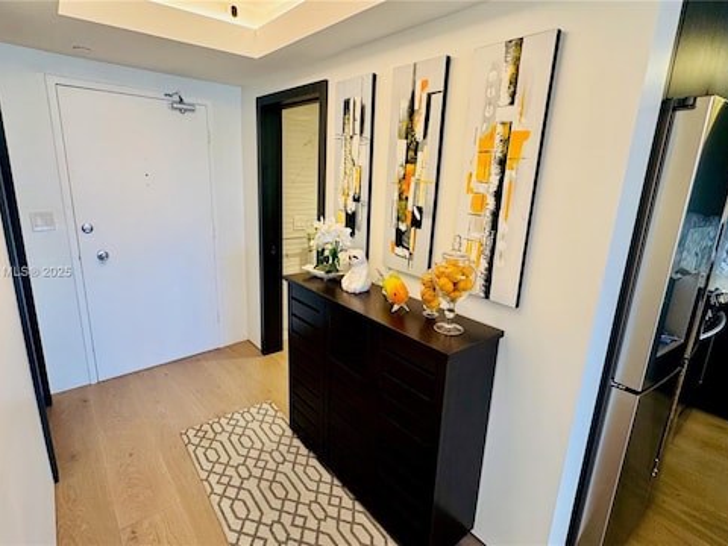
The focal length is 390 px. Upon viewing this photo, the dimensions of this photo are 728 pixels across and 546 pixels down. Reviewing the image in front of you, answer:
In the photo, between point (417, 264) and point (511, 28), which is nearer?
point (511, 28)

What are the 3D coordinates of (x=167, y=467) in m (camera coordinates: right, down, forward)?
(-1.08, 1.07, 2.14)

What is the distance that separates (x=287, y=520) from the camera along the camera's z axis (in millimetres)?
1847

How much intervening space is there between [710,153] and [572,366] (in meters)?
0.84

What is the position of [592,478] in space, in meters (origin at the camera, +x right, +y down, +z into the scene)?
(0.90, 0.81, 1.55)

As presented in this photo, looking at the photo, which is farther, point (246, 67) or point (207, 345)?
point (207, 345)

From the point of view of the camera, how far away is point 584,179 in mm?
1265

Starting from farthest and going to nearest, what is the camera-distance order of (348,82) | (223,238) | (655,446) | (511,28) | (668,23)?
(223,238)
(348,82)
(655,446)
(511,28)
(668,23)

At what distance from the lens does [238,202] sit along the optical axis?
330cm

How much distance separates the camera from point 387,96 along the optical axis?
1896 mm

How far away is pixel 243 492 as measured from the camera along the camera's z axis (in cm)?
199

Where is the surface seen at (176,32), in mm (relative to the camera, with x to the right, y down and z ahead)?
(-970, -1242, 2022)

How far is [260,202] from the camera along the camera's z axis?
10.1ft

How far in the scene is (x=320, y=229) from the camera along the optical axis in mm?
2097

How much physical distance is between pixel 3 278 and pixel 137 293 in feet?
4.86

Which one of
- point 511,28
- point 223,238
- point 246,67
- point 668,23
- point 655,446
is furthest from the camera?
point 223,238

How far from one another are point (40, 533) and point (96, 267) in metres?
1.80

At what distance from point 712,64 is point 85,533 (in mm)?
3207

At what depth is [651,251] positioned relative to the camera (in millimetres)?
1330

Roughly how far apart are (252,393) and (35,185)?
6.37 ft

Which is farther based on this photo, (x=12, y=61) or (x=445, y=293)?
(x=12, y=61)

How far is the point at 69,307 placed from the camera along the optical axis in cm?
269

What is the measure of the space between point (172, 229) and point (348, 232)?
168 cm
